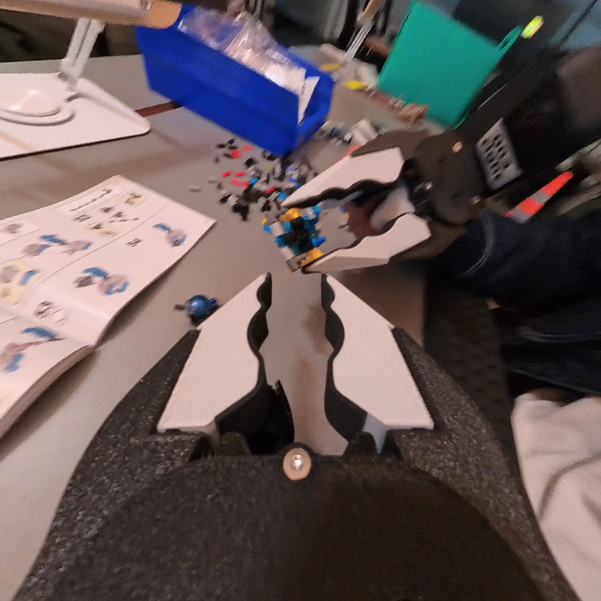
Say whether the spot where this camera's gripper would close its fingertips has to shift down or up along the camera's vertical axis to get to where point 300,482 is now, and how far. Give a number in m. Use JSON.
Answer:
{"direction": "down", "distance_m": 0.051}

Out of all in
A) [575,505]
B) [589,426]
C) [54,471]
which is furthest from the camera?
[589,426]

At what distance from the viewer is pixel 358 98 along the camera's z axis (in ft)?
2.972

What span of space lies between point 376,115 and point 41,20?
8.935 ft

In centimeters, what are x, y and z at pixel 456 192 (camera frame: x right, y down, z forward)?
(12.3, -8.5, 19.9)

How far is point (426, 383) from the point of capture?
0.240 ft

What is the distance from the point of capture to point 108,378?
0.181 metres

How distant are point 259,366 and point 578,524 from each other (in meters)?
0.367

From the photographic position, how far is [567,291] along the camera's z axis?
0.308 m

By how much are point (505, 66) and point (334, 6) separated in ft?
10.482

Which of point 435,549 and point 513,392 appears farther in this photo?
point 513,392

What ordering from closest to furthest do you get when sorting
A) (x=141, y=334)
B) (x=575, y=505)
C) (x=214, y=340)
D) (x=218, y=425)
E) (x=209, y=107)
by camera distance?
(x=218, y=425), (x=214, y=340), (x=141, y=334), (x=575, y=505), (x=209, y=107)

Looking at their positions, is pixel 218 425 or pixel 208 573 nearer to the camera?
pixel 208 573

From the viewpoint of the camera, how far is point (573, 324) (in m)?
0.267

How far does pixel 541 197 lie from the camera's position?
1.471m

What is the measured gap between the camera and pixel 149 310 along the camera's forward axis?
0.219 meters

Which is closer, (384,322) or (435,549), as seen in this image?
(435,549)

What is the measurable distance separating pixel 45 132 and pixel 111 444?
0.418m

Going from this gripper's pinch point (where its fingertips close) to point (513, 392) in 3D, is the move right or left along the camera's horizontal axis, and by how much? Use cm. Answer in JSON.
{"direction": "right", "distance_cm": 30.3}

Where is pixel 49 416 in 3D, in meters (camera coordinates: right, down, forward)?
(-0.158, 0.073, 0.159)

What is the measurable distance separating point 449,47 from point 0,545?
1525 mm

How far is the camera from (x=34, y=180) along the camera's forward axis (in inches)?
10.15

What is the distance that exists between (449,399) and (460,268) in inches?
12.50

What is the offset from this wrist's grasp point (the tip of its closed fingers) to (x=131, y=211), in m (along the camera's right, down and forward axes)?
(-0.182, -0.081, 0.119)

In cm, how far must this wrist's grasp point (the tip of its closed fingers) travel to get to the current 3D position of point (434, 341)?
21.9

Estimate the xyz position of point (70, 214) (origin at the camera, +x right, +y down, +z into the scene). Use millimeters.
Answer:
(-222, -83, 243)

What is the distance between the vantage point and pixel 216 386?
72 millimetres
